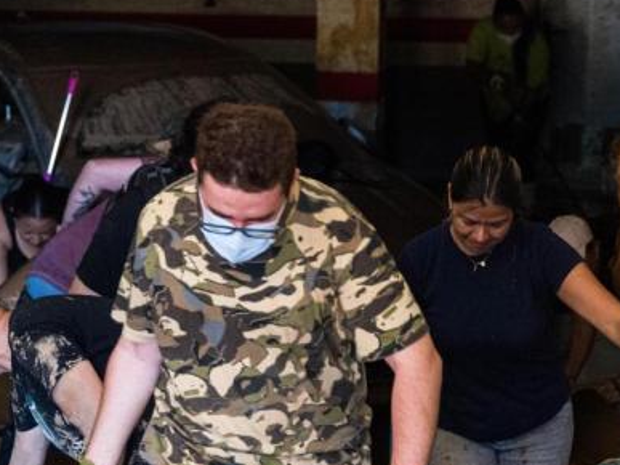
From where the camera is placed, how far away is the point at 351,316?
4809 mm

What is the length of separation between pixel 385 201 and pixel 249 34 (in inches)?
225

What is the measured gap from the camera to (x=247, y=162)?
4.62 m

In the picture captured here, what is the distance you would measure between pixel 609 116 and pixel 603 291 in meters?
10.0

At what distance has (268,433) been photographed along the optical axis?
4.82 meters

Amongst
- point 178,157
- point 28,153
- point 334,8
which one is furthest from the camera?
point 334,8

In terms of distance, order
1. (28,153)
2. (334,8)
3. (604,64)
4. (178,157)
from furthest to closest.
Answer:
(604,64) > (334,8) > (28,153) > (178,157)

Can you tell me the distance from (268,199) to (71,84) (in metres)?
6.12

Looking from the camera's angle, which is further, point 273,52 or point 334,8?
point 273,52

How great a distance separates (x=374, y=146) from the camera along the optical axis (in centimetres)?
1217

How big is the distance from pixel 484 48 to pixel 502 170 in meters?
9.25

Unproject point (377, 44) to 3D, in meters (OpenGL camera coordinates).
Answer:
(0.39, 1.10, -12.89)

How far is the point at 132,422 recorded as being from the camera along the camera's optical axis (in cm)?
507

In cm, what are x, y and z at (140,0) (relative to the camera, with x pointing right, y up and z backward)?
(-123, 167, -1584)

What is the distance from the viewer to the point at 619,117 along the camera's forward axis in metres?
15.5

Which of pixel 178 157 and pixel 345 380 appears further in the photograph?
pixel 178 157

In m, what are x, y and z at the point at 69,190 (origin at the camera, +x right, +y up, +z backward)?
(-1.05, 0.19, -9.59)

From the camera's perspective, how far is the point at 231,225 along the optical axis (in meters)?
4.70

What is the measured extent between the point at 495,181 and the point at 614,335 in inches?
19.2

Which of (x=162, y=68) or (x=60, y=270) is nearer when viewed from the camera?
(x=60, y=270)

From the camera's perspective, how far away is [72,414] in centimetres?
543

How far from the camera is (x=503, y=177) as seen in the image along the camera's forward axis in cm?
556

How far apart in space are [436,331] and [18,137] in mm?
5355
